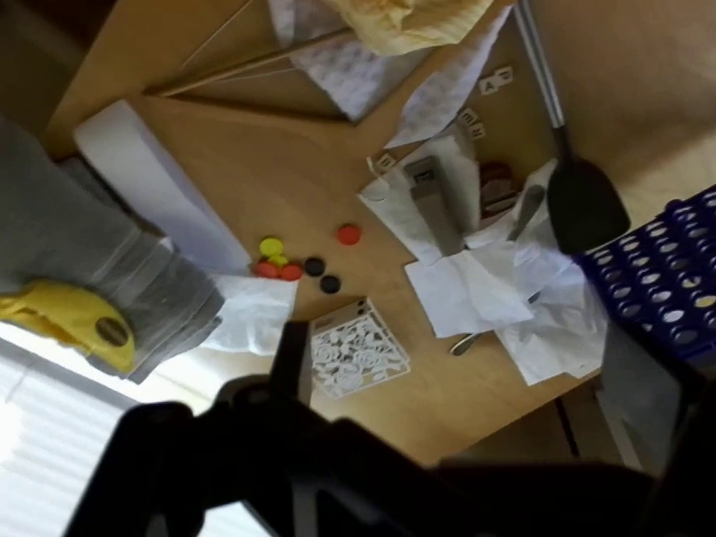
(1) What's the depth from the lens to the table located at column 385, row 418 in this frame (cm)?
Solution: The depth is 103.1 cm.
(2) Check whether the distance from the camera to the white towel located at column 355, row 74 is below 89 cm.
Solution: Yes
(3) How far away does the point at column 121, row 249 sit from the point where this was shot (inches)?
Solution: Roughly 26.9 in.
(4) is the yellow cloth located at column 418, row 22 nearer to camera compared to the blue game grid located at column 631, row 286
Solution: Yes
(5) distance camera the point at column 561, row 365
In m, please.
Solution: Approximately 0.855 m.
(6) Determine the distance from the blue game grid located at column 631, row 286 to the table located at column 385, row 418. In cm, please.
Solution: The distance is about 53.2 cm.
